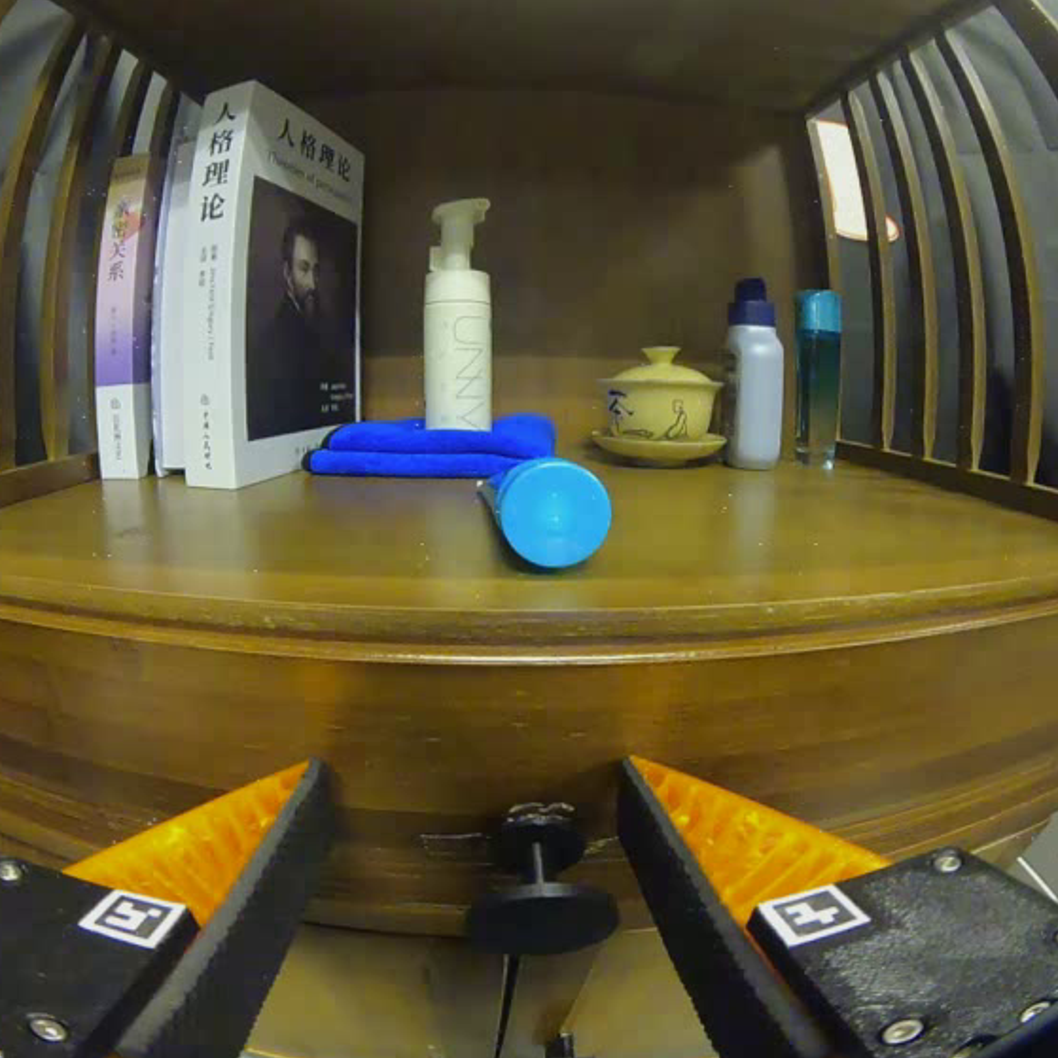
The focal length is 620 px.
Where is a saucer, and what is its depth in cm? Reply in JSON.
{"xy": [659, 453], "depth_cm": 36.5}
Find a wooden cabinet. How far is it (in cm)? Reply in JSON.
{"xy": [97, 712], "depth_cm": 14.3}
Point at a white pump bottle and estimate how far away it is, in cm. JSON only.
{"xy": [457, 324], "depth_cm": 37.1}
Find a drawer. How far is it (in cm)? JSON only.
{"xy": [379, 750], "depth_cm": 14.0}
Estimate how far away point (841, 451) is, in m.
0.427
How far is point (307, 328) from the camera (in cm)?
36.3
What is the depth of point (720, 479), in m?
0.333
